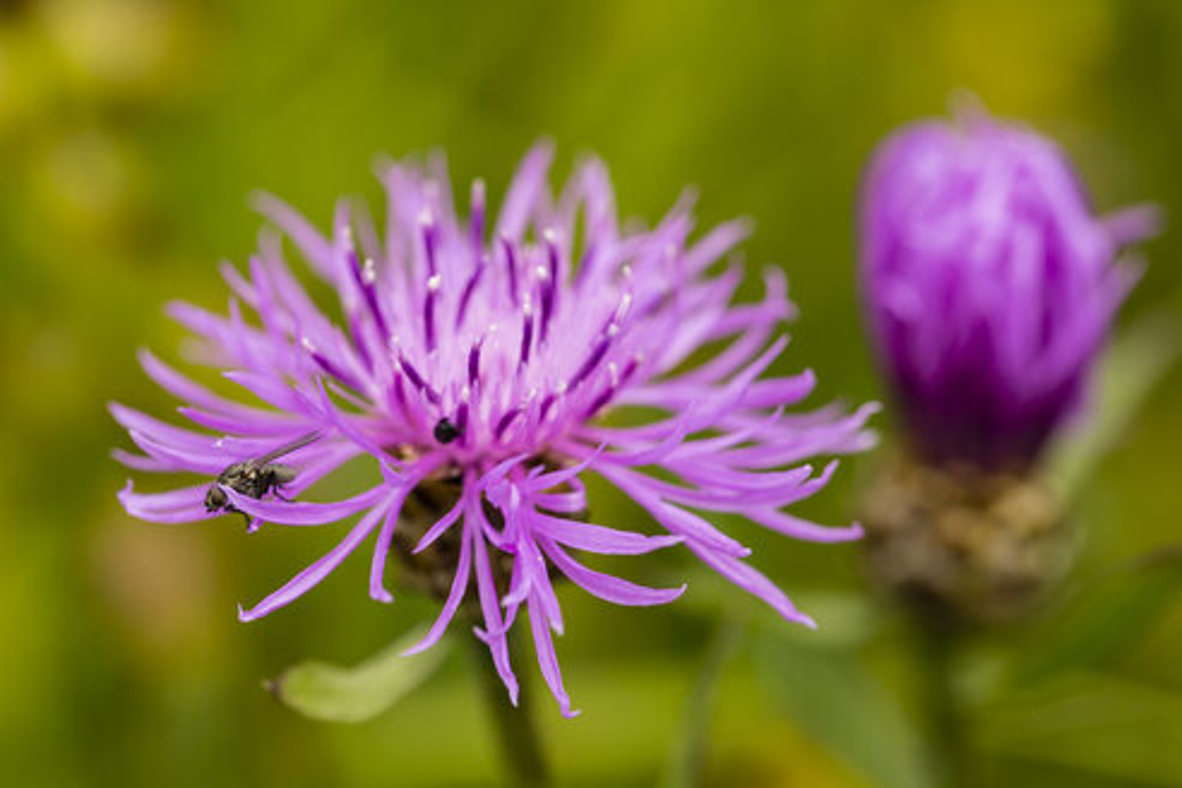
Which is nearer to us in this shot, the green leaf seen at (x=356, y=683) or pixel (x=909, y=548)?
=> green leaf seen at (x=356, y=683)
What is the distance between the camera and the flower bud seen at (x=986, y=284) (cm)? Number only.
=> 14.1
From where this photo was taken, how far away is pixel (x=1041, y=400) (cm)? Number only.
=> 14.5
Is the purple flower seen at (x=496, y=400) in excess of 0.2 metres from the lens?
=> no
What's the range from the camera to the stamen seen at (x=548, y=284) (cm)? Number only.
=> 12.3
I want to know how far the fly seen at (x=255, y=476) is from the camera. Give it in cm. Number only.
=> 11.3
